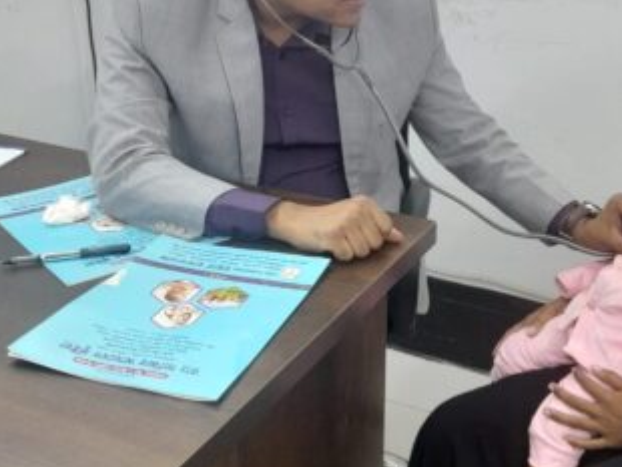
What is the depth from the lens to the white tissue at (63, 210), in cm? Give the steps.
Opposite edges: (43, 210), (91, 210)
Physical size across the line of sight ≈ 6.5 cm
Size in the image = 91 - 43 = 48 px
Focal length ≈ 910 px
Distance from the camera = focal length × physical size / size in the image = 910 × 6.5 / 48 = 123.2 cm
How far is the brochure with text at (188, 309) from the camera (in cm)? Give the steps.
Opposite edges: (8, 356), (329, 263)
Physical size across the line of sight ≈ 36.1 cm
Size in the image = √((329 - 8)² + (356 - 263)²) = 334 px
Distance from the camera = focal length × physical size / size in the image = 910 × 36.1 / 334 = 98.4 cm
